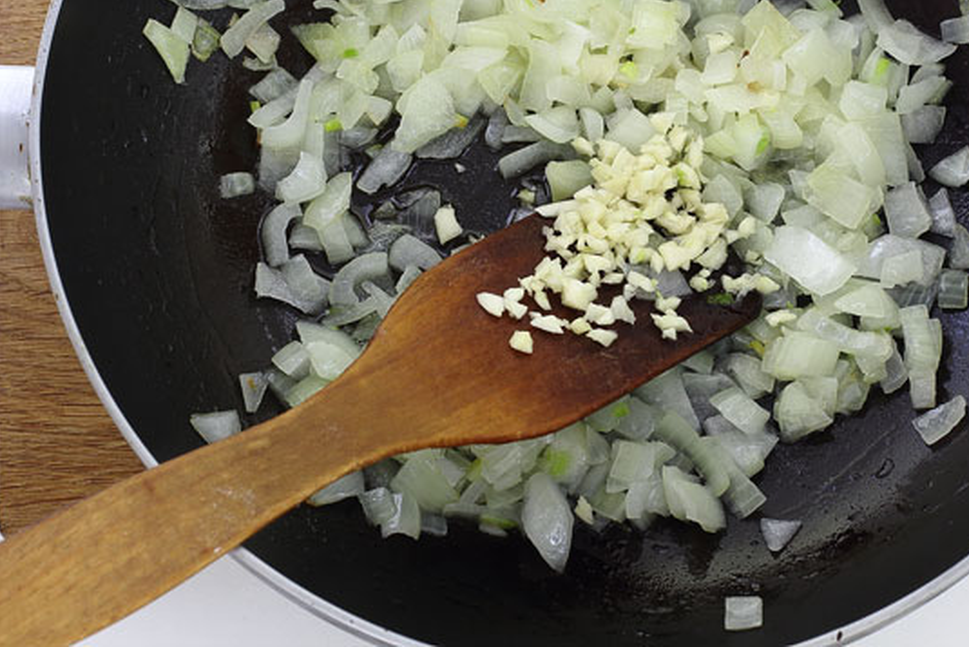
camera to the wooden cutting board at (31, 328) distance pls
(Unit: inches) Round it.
19 in
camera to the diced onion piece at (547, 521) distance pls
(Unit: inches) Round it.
18 in
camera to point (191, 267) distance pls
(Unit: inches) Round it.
18 in
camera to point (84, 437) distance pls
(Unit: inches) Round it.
18 in
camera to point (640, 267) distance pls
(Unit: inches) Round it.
18 in
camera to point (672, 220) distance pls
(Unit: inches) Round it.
18 in
